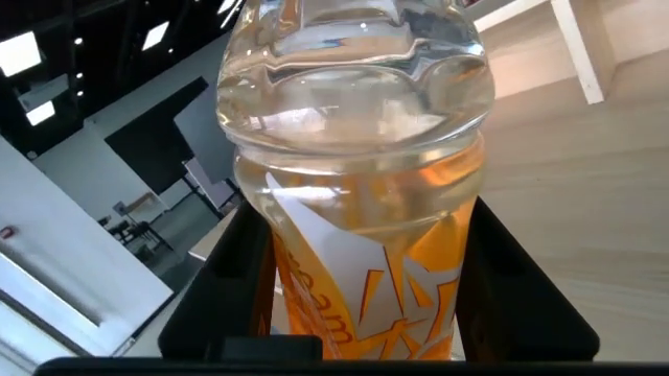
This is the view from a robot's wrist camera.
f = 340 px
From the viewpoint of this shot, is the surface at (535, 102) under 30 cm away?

No

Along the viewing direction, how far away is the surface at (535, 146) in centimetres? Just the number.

45.2

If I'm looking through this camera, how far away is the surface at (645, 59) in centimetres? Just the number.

44.4

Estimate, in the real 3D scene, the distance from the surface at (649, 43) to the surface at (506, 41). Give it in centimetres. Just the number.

18.7

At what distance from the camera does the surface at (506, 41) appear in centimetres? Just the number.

57.2

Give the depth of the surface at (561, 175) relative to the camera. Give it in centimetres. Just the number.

38.2

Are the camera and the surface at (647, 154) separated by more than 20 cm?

Yes

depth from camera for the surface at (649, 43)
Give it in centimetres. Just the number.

43.9

